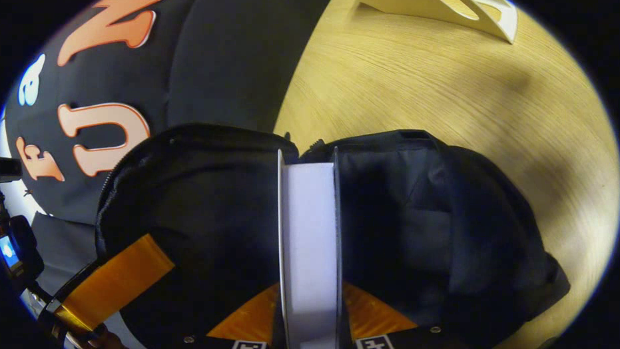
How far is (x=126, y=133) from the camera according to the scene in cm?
40.9

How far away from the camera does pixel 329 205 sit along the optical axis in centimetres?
12.0

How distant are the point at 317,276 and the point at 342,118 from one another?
29.1cm

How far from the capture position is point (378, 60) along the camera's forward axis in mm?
260

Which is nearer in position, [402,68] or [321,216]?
[321,216]

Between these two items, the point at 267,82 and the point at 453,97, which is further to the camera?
the point at 267,82

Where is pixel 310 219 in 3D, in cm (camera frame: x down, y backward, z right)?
(2.8, -11.7, 0.0)

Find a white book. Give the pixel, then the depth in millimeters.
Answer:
(310, 248), 112 millimeters

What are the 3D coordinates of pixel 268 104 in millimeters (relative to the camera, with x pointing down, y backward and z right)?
(-232, -581, -116)

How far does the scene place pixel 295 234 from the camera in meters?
0.115

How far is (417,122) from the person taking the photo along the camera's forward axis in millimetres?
213

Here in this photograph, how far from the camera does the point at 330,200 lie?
120 mm

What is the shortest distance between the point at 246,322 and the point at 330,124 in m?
0.352

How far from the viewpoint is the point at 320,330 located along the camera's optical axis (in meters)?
0.095

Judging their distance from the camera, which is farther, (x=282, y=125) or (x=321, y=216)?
(x=282, y=125)

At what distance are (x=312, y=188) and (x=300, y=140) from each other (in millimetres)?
374

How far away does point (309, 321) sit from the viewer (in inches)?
3.83

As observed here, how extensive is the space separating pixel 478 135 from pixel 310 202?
0.554 feet
